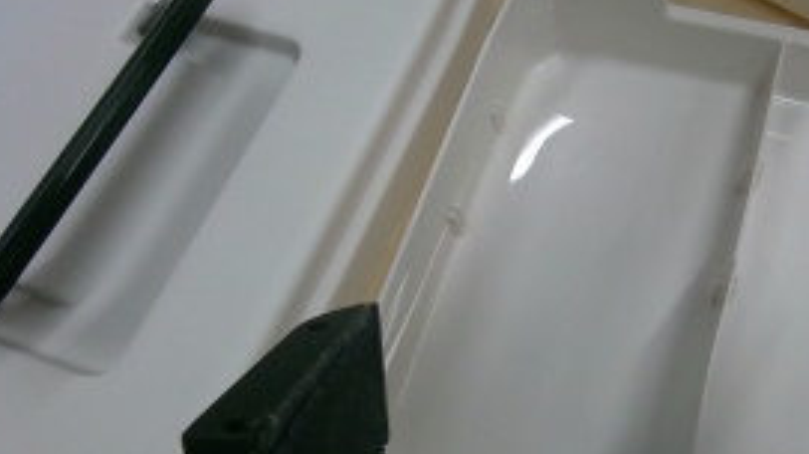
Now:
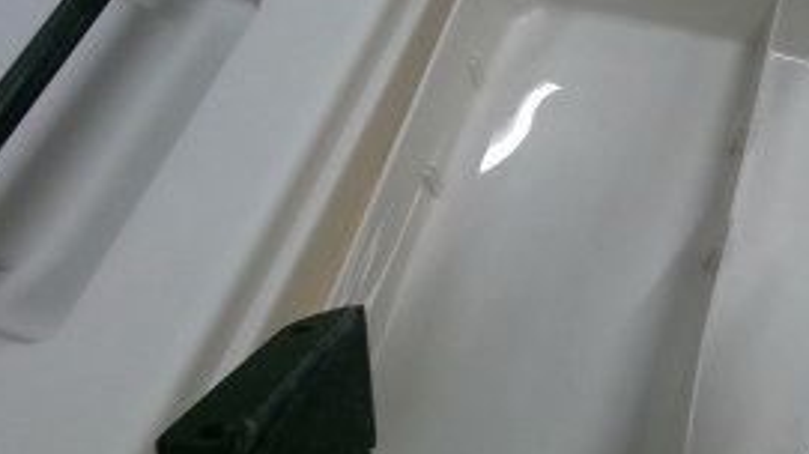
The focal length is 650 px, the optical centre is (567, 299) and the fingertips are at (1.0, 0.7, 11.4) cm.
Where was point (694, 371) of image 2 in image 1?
[702, 400]
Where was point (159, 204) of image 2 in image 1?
[209, 246]
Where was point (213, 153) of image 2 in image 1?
[257, 199]
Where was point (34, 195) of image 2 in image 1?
[96, 238]
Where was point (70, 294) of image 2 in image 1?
[127, 329]
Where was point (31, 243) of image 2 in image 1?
[93, 282]
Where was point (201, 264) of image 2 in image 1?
[247, 301]
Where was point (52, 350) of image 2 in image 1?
[113, 381]
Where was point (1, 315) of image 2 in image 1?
[67, 348]
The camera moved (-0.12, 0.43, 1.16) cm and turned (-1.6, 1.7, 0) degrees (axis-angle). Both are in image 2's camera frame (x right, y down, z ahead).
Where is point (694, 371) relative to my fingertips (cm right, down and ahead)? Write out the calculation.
Same point in image 1: (702, 400)
Lens distortion: small
Corrected for the turn = (702, 400) rotated by (1.6, -1.7, 0) degrees = (682, 381)
Disparity in x = 682 - 694 = -12 px
Pixels from centre = 682 - 567 = 115 px
Depth = (focal length * move right - pixels from centre * move ahead) / disparity = (650 * (-0.12) - 115 * 1.16) / (-12) = (-78 - 133.4) / (-12) = -211.4 / (-12) = 17.6 cm
Right of the camera = (x - centre x) * depth / focal length = (694 - 567) * 17.6 / 650 = 3.4 cm
Down from the camera = (y - centre y) * depth / focal length = (371 - 299) * 17.6 / 650 = 1.9 cm
From the fingertips = (right, down, depth) - fingertips = (3.4, 1.9, 17.6) - (1.0, 0.7, 11.4) = (2.4, 1.2, 6.2) cm
Would the fingertips close on that exact spot? no
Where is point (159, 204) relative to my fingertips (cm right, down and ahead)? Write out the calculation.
Same point in image 1: (209, 246)
Lens distortion: small
Corrected for the turn = (209, 246) rotated by (1.6, -1.7, 0) degrees = (182, 227)
Disparity in x = 182 - 159 = 23 px
Pixels from centre = 182 - 567 = -385 px
Depth = (focal length * move right - pixels from centre * move ahead) / disparity = (650 * (-0.12) - (-385) * 1.16) / 23 = (-78 - (-446.6)) / 23 = 368.6 / 23 = 16.0 cm
Right of the camera = (x - centre x) * depth / focal length = (159 - 567) * 16.0 / 650 = -10.0 cm
Down from the camera = (y - centre y) * depth / focal length = (204 - 299) * 16.0 / 650 = -2.3 cm
From the fingertips = (right, down, depth) - fingertips = (-10.0, -2.3, 16.0) - (1.0, 0.7, 11.4) = (-11.0, -3.0, 4.6) cm
Would the fingertips close on that exact spot? no
